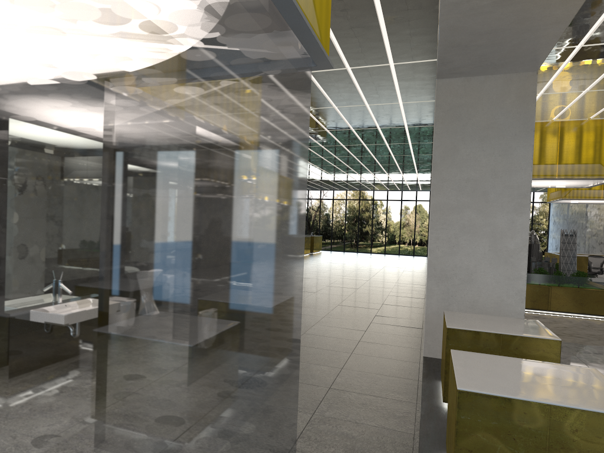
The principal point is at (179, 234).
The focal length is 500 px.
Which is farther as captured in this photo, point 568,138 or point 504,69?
point 568,138

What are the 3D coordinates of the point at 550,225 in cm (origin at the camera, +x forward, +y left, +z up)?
(4055, -2988, 74)

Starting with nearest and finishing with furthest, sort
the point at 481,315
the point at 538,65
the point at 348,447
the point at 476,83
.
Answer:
the point at 348,447, the point at 481,315, the point at 538,65, the point at 476,83

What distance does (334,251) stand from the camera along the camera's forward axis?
48.3m

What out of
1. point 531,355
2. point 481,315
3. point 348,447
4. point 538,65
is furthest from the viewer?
point 538,65

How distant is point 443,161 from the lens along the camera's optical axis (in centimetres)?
964

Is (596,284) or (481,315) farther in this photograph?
(596,284)

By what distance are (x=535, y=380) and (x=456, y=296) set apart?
5438 millimetres

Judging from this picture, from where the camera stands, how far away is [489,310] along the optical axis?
9.32 metres

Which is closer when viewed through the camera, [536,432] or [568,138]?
[536,432]

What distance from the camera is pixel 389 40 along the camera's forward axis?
922 cm

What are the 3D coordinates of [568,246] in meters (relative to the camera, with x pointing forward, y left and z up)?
(17.46, -13.50, -0.44)

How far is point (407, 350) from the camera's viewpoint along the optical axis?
10.2m

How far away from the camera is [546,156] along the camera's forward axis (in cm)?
1537

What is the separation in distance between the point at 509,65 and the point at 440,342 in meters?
5.15

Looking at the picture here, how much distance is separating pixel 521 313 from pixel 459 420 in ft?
20.3

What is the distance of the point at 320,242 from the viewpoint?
46.4 m

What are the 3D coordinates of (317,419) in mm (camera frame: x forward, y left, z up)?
(6438, -1748, -2365)

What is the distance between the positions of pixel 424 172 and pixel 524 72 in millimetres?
23083

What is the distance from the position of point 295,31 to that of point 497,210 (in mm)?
7624

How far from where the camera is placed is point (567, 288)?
15.5 meters

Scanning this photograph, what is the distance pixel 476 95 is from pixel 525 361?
6069mm

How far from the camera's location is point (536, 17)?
6.74 meters
